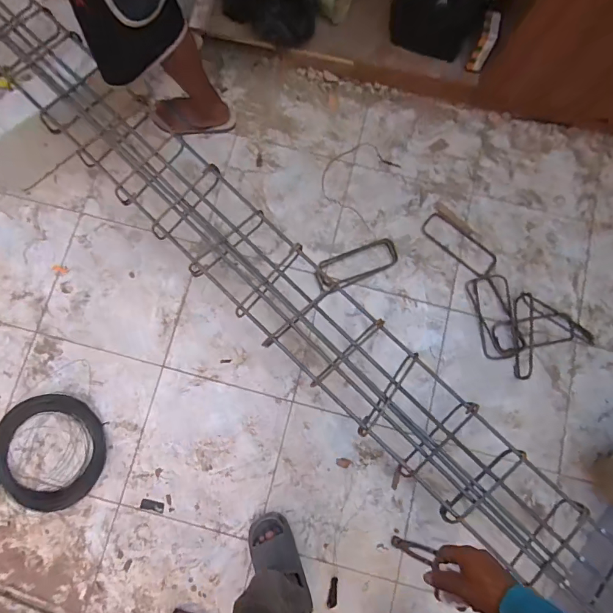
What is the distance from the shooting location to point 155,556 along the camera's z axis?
3.278ft

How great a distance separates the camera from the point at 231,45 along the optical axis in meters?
1.443

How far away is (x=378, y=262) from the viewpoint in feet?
4.169

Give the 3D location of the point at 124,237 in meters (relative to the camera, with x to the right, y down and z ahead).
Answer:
(-0.582, -0.214, 1.218)

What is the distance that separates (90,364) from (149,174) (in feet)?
1.884

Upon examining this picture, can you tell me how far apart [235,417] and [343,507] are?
397 millimetres

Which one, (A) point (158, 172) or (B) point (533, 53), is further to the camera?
(B) point (533, 53)

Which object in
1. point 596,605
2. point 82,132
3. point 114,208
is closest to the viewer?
point 596,605

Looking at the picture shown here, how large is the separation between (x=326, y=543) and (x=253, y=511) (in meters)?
0.221

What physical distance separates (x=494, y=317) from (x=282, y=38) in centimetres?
108.6

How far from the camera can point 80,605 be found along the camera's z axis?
94.9 centimetres

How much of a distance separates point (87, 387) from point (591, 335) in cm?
154.7

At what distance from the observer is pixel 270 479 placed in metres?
1.080

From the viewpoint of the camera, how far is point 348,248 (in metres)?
1.269

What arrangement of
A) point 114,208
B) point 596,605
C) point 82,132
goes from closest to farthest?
1. point 596,605
2. point 82,132
3. point 114,208

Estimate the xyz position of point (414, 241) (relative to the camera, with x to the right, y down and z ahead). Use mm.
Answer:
(340, -201, 1306)

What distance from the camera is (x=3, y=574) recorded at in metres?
0.949

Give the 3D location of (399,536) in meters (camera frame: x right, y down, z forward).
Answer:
(0.256, 0.648, 1.069)

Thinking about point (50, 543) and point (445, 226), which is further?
point (445, 226)

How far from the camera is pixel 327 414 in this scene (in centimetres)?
113.1

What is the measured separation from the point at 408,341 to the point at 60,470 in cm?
108.3

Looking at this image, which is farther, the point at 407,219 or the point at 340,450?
the point at 407,219

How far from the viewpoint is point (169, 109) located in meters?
1.258
